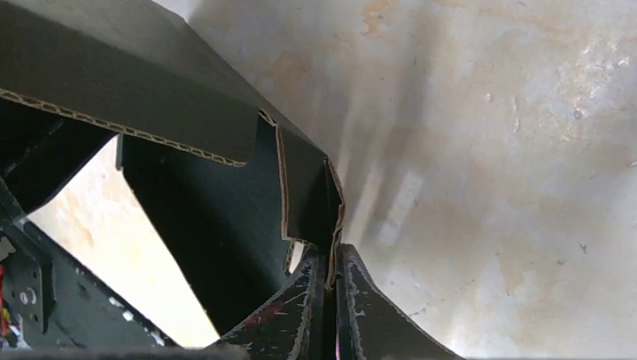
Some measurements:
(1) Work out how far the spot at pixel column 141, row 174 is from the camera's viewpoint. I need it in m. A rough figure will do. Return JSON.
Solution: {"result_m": 0.25}
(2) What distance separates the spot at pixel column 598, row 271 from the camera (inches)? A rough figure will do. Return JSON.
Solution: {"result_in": 6}
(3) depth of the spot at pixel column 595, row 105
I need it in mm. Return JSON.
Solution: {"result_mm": 138}
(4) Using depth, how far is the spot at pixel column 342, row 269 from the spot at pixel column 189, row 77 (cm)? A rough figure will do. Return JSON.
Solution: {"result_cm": 8}
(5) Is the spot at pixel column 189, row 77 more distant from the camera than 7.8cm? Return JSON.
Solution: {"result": true}
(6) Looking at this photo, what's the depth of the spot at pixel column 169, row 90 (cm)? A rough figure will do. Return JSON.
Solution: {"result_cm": 15}
